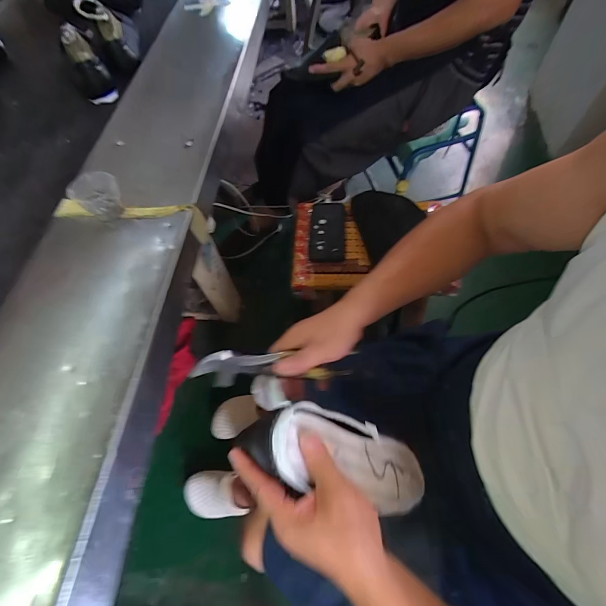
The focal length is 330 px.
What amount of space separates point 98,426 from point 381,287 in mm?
362

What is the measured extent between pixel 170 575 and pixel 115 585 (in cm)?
72.3

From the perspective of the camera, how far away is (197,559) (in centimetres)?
91.3

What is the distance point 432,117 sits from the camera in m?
0.877

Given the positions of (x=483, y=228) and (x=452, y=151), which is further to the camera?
(x=452, y=151)

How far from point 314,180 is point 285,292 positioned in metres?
0.441

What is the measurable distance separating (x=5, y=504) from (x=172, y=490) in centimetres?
73.6

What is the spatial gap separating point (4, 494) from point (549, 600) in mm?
573

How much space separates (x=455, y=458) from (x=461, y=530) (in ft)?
0.260

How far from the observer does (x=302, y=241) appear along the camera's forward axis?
30.75 inches

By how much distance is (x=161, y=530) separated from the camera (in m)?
0.932

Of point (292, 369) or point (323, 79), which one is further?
point (323, 79)

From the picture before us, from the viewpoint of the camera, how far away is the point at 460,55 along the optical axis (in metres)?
0.797

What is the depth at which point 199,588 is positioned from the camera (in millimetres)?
874

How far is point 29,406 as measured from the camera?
38.7cm

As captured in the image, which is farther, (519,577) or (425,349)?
(425,349)

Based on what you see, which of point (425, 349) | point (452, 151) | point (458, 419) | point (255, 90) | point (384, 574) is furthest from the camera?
point (255, 90)

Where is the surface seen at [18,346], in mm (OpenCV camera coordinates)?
(-361, 55, 421)

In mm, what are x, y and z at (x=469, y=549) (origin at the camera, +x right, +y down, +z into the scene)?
(193, 286, 384)

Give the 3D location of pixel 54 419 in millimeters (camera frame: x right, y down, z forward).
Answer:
(-285, 134, 379)

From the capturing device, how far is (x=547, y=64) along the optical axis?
52.27 inches

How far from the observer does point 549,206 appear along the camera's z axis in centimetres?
36.0

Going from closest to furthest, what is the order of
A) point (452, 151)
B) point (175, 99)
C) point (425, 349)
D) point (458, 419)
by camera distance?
1. point (458, 419)
2. point (425, 349)
3. point (175, 99)
4. point (452, 151)
